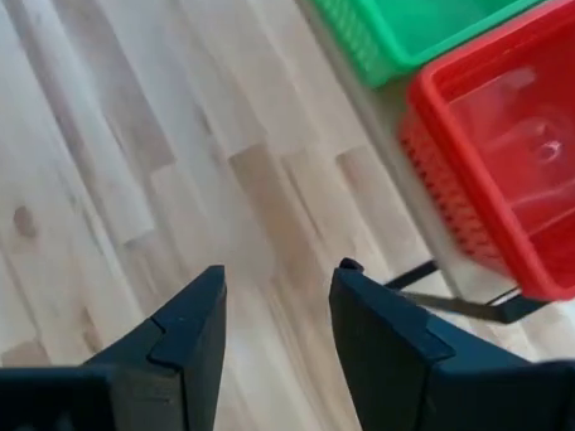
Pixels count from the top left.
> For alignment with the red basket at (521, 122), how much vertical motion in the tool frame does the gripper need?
Up: 22 mm.
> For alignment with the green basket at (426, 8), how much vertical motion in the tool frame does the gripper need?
Up: 87 mm.
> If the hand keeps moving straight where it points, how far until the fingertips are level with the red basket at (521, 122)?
Approximately 143 mm.
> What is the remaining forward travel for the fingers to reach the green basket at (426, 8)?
Approximately 192 mm.
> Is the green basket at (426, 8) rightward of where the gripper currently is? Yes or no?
Yes.
